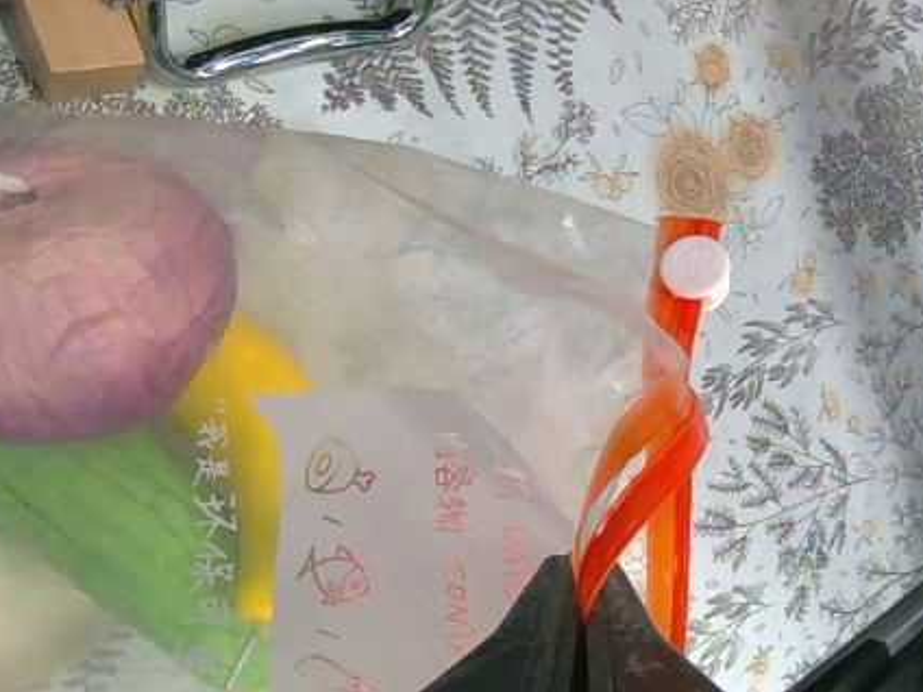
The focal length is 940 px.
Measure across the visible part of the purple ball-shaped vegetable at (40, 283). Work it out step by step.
True size: about 6.9 cm
Edges: (3, 438), (73, 146)
Size in pixels = sqrt((73 - 3)^2 + (438 - 146)^2) = 300 px
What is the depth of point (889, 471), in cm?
48.6
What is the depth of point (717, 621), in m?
0.417
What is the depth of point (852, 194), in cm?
47.1
